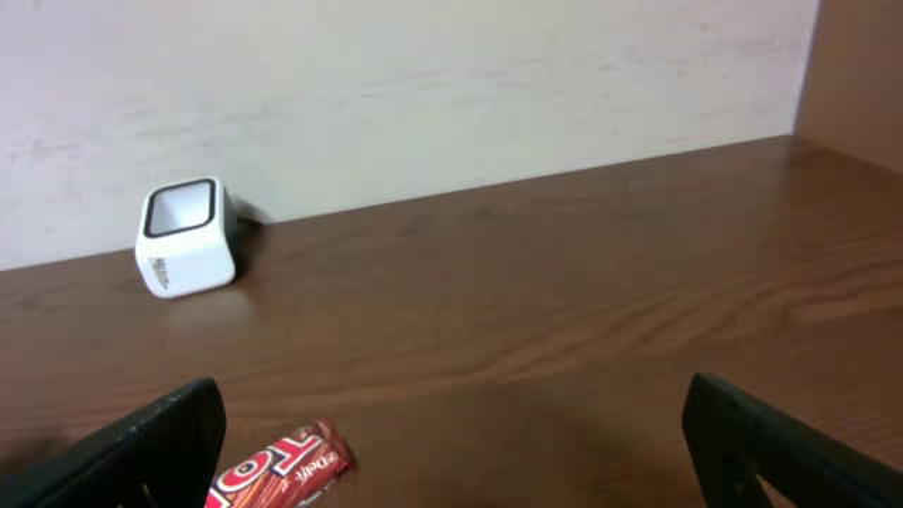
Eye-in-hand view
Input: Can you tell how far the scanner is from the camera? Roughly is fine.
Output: about 452 mm
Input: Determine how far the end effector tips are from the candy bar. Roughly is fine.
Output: about 203 mm
